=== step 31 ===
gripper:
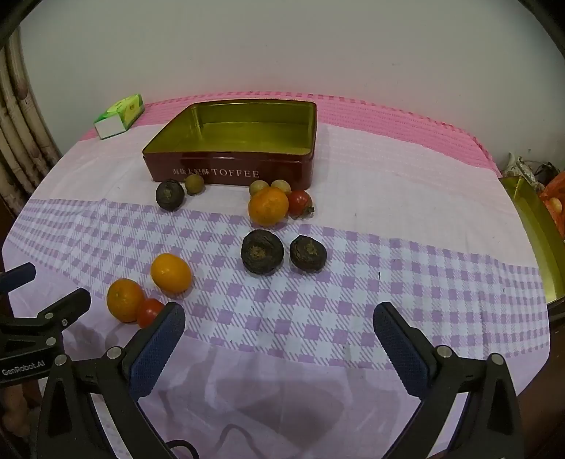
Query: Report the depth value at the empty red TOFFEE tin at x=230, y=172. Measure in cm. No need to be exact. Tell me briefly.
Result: Its depth is about 26 cm.
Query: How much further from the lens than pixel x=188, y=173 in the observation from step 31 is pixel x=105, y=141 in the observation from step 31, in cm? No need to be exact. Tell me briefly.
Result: Pixel x=105, y=141 in the observation from step 31 is farther by 14 cm.
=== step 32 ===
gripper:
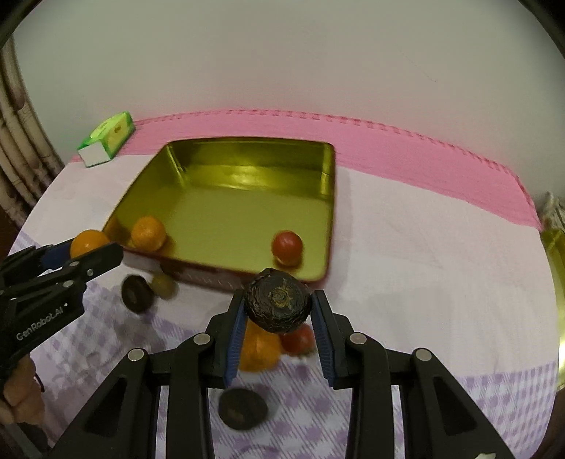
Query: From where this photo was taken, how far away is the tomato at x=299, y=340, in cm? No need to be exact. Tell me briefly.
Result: It's roughly 15 cm from the lens.
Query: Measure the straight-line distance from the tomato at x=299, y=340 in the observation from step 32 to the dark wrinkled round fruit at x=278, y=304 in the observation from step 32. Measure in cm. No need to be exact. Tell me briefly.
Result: Approximately 7 cm.
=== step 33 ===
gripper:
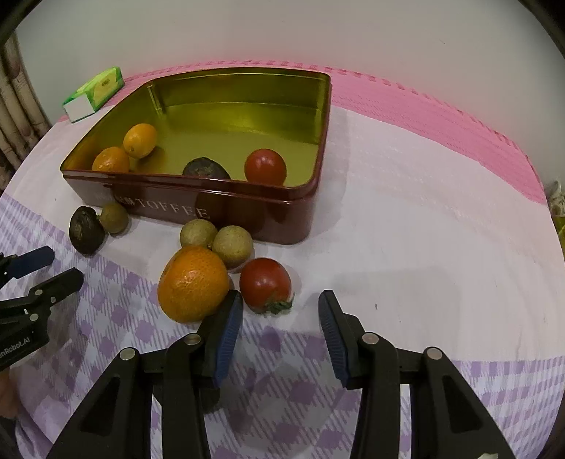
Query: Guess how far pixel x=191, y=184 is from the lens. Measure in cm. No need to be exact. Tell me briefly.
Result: The camera is 11 cm from pixel x=191, y=184.
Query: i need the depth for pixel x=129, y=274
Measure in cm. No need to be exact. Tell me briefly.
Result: That's 13 cm.
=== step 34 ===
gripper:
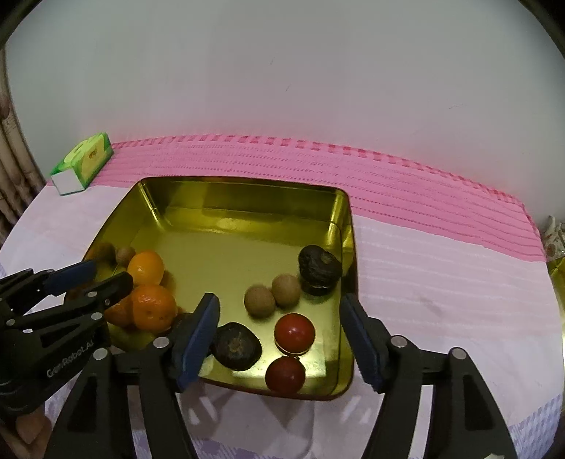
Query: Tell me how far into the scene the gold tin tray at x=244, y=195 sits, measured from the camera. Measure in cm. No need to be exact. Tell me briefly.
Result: 23 cm or so.
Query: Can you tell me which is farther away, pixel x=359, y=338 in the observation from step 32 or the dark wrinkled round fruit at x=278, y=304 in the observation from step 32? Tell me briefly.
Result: Probably the dark wrinkled round fruit at x=278, y=304 in the observation from step 32.
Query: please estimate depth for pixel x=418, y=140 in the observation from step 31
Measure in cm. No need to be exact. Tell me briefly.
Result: The depth is 37 cm.
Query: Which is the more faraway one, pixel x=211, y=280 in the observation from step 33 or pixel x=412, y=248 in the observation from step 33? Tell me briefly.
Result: Pixel x=412, y=248 in the observation from step 33, I'd say.
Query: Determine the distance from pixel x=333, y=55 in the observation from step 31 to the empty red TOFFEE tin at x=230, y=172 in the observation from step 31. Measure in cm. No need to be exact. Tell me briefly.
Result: 40 cm
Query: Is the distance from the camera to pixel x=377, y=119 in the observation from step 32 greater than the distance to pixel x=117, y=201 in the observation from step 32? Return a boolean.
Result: true
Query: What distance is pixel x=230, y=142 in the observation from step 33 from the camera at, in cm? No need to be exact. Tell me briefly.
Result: That's 20 cm.
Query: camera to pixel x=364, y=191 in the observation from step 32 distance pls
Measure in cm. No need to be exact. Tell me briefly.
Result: About 27 cm from the camera.
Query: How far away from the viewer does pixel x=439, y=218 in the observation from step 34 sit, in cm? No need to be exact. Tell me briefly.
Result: Somewhere near 25 cm.
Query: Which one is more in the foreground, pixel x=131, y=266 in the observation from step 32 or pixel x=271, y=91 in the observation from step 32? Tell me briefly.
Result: pixel x=131, y=266 in the observation from step 32
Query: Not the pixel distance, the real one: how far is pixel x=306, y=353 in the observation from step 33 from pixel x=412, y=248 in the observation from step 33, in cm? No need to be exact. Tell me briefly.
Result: Roughly 10 cm in a straight line.
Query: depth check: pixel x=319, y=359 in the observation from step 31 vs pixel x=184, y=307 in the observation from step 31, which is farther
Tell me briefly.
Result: Pixel x=184, y=307 in the observation from step 31 is more distant.
